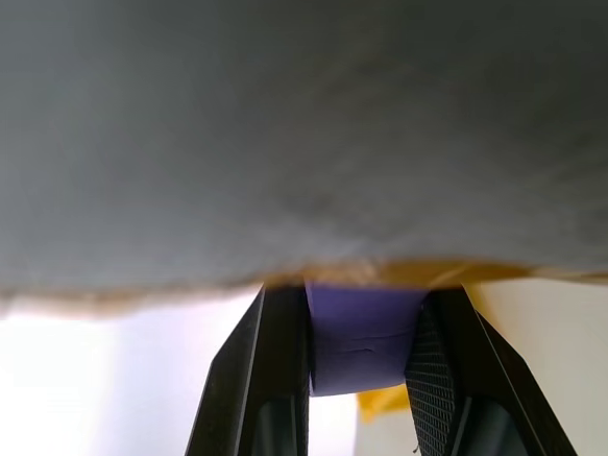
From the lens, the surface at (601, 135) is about 6.9 cm away.
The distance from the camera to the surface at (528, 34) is 4.3 cm.
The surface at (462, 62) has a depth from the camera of 4.4 cm.
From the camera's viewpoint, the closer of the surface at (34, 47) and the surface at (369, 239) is the surface at (369, 239).
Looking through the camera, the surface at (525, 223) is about 9.4 cm away.
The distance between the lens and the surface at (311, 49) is 4.5 cm.
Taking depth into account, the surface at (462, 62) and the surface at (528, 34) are 0.7 cm apart.
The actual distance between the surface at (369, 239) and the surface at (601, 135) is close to 4.4 cm.
